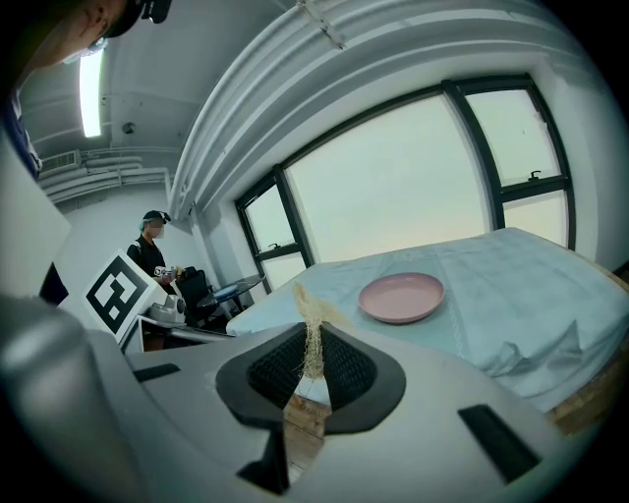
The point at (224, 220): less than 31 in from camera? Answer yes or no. no
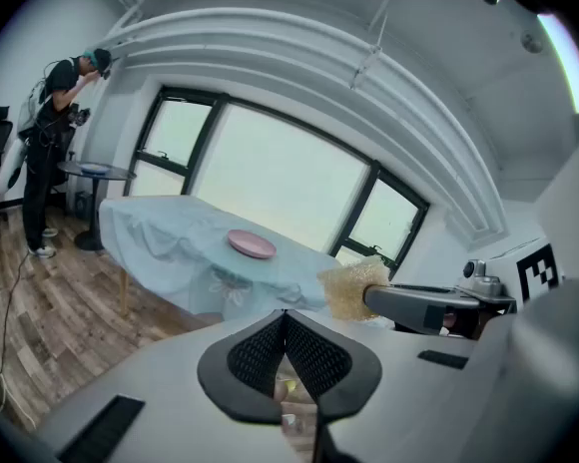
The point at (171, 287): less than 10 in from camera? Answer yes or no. no
